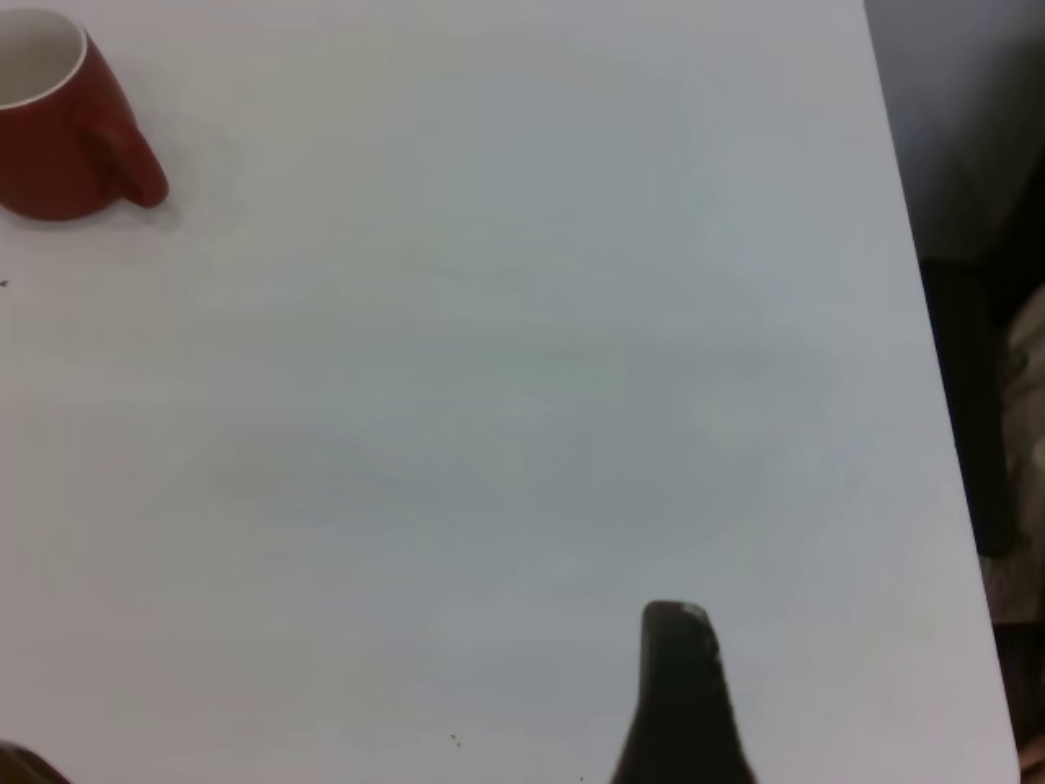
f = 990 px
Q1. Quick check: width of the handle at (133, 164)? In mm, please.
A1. approx. 26 mm

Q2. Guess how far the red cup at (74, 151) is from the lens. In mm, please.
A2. approx. 529 mm

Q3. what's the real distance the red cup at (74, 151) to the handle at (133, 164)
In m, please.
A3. approx. 0.03 m

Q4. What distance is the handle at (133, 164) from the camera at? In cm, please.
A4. approx. 54 cm

